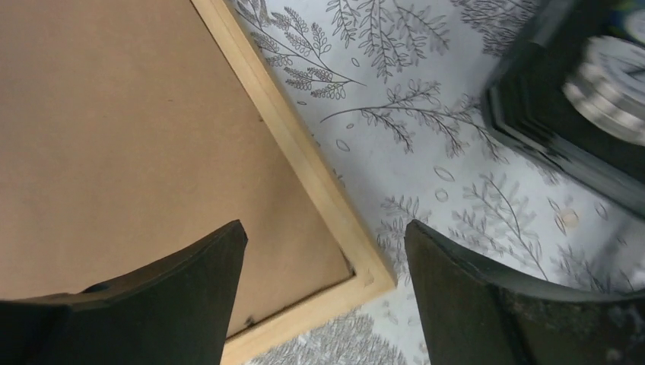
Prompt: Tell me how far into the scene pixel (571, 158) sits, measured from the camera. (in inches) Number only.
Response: 4.5

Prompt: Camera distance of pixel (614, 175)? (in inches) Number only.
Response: 4.4

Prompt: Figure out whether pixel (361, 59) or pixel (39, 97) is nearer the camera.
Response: pixel (361, 59)

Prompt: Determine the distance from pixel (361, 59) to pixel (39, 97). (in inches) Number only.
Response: 8.3

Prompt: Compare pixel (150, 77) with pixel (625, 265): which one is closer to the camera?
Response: pixel (625, 265)

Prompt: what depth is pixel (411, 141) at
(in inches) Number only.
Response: 6.9

